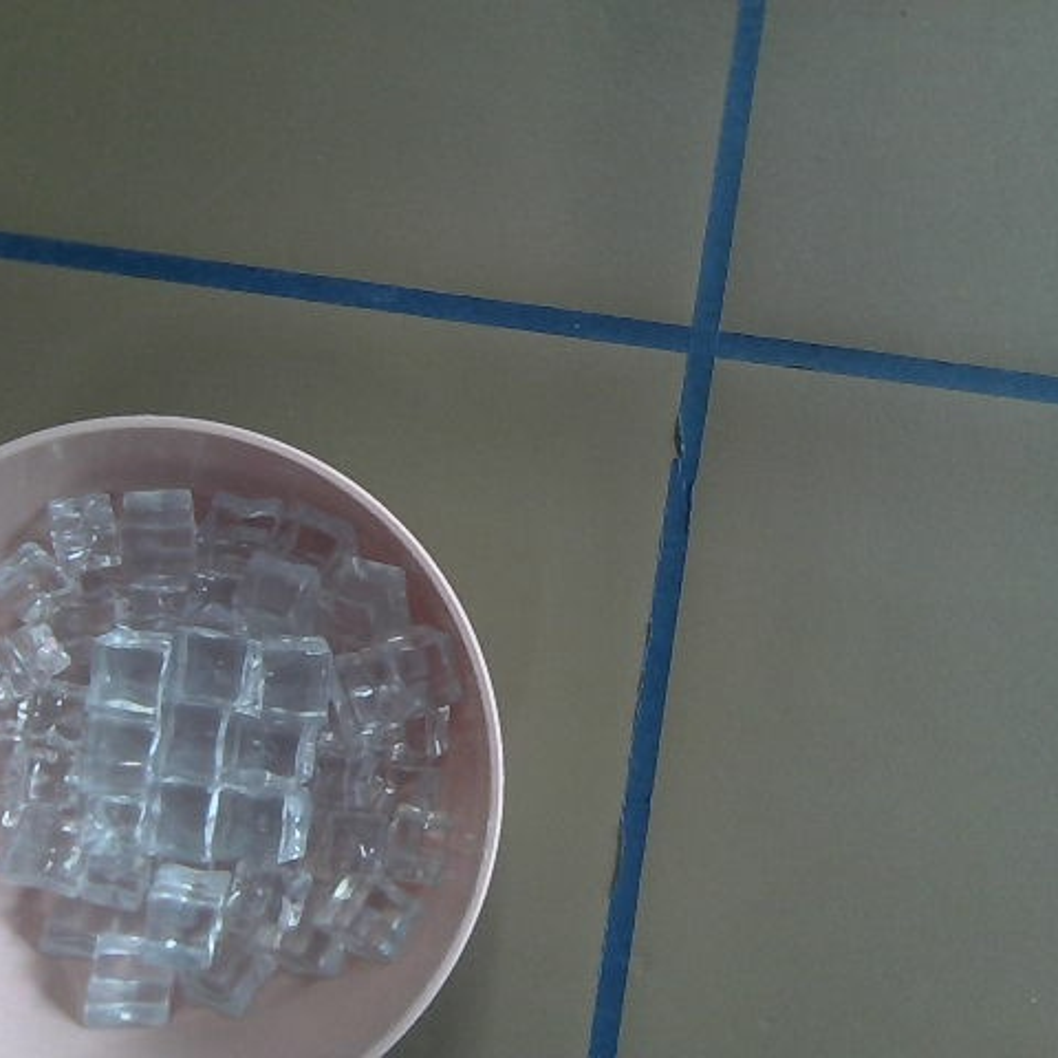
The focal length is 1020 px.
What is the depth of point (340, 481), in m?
0.288
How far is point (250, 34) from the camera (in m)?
0.391
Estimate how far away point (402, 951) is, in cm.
32.0
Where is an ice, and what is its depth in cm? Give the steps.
Pixel: (80, 519)
Edge pixels: (78, 496), (88, 568)
Size in pixels = sqrt((88 - 78)^2 + (568 - 496)^2) = 73 px
True size: about 2.4 cm
Distance from the camera = focal length * true size / size in pixels = 1020 * 2.4 / 73 = 33.5 cm
